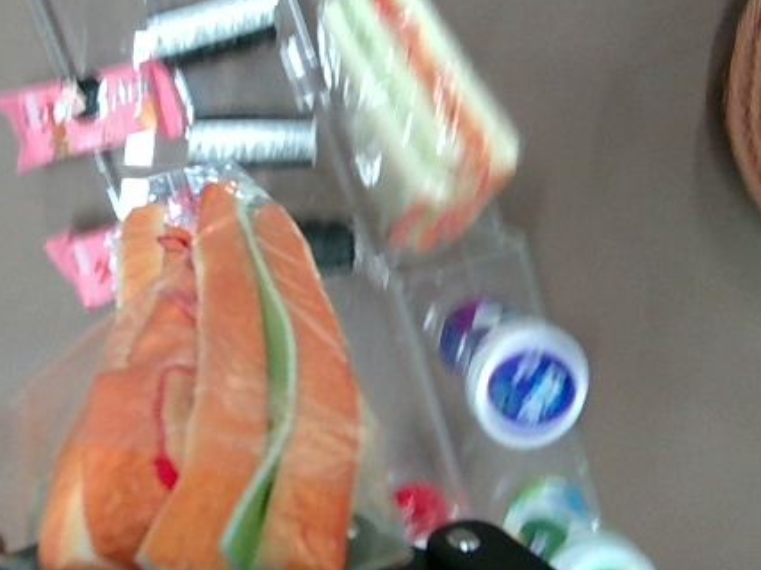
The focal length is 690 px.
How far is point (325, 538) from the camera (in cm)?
9.5
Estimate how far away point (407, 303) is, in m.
0.56
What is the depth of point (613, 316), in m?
0.56
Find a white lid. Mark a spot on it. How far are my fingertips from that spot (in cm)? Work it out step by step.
Where the fingertips would meet: at (239, 470), depth ≈ 15.5 cm
White lid: at (526, 385), depth ≈ 32.8 cm
Forward = object depth - fingertip depth = 32.8 - 15.5 = 17.3 cm
Right of the fingertips ≈ 12.7 cm
Down from the fingertips ≈ 1.9 cm
Distance = √(forward² + right² + down²) = √(17.3² + 12.7² + 1.9²) = 21.5 cm
